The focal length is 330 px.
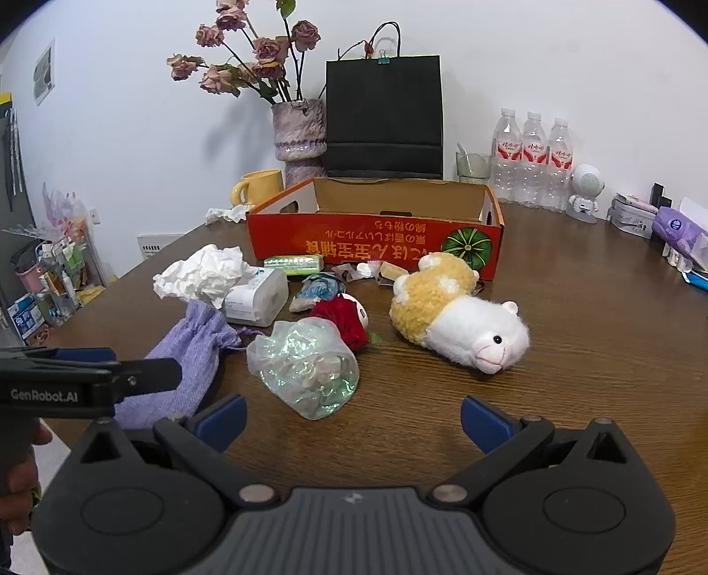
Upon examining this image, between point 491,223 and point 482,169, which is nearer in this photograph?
point 491,223

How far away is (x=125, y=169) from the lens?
1.02 m

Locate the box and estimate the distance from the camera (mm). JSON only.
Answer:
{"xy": [376, 230], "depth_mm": 378}

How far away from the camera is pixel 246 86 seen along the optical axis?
23.29 inches

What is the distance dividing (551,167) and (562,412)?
620 millimetres

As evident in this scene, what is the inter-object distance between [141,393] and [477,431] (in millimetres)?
158

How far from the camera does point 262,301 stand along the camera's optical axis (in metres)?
0.31

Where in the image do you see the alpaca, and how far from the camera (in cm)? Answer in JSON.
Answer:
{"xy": [460, 319], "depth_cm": 24.3}

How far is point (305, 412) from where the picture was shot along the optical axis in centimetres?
21.6

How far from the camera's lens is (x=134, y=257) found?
1.29m

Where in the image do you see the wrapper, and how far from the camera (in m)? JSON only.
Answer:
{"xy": [305, 367], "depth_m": 0.206}

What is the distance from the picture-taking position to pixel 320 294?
0.33 meters

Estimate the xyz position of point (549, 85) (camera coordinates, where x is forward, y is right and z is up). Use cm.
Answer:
(51.1, 44.5, 53.4)

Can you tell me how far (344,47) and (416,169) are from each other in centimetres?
38.5

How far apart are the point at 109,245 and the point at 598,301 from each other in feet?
6.20

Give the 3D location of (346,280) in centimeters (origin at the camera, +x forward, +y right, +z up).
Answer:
(38.8, -1.0, 4.5)

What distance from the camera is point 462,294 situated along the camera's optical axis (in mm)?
258

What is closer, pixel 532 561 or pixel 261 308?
pixel 532 561

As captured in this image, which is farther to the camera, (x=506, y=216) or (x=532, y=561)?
(x=506, y=216)

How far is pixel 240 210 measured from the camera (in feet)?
2.11
